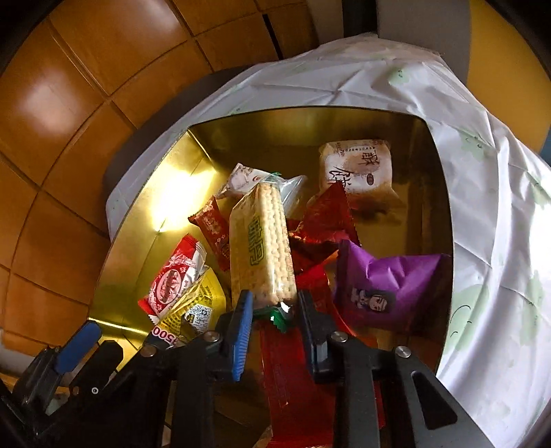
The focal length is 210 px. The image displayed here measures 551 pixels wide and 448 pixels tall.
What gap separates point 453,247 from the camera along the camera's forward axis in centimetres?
7.9

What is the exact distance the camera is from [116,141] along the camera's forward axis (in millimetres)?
522

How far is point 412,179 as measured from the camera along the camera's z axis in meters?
0.156

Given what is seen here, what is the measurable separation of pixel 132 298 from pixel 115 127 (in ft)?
2.146

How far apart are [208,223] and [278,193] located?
0.254 ft

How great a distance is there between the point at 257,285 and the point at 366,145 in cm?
14.5

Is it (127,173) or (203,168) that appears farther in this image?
(127,173)

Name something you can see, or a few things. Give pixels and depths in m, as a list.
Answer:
- cracker pack (262,241): 0.128 m

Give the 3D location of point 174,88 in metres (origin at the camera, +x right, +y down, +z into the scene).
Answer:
(-0.368, -0.566, 0.566)

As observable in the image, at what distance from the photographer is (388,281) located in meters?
0.094

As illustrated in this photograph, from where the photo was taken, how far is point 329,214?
5.22 inches

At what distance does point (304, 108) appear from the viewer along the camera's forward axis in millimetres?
173

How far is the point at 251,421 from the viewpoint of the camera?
0.371 feet

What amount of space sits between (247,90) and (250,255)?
14.68 inches

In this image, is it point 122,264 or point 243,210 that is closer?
point 243,210

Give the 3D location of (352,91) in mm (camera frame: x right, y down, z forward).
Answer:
(115, -219, 237)

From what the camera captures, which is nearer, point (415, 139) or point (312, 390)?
point (312, 390)

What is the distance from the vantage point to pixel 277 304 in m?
0.110
